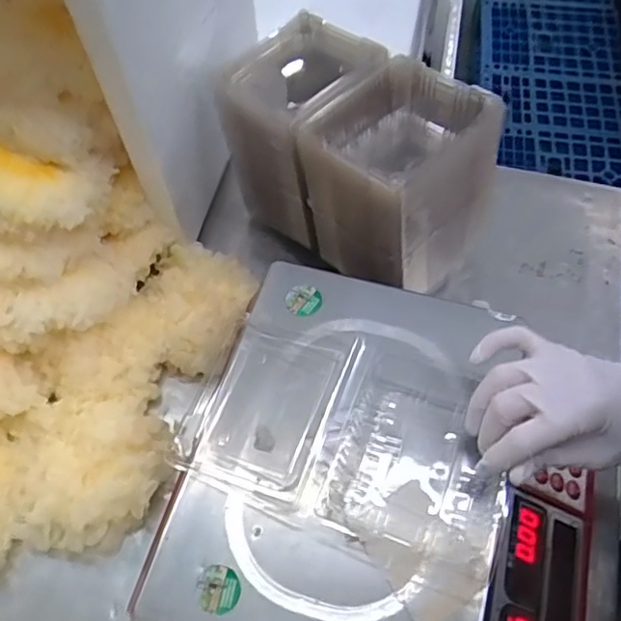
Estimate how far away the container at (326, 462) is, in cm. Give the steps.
Opposite edges: (180, 426), (489, 570)
True size ≈ 24.8 cm
Size in the image = √((489 − 180)² + (570 − 426)²) = 341 px
Focal length ≈ 600 px
Distance = focal length × true size / size in the image = 600 × 24.8 / 341 = 43.6 cm
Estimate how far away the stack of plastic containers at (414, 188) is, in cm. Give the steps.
Opposite edges: (401, 56), (401, 287)
True size ≈ 20.6 cm
Size in the image = 287 − 56 = 231 px
Distance = focal length × true size / size in the image = 600 × 20.6 / 231 = 53.5 cm
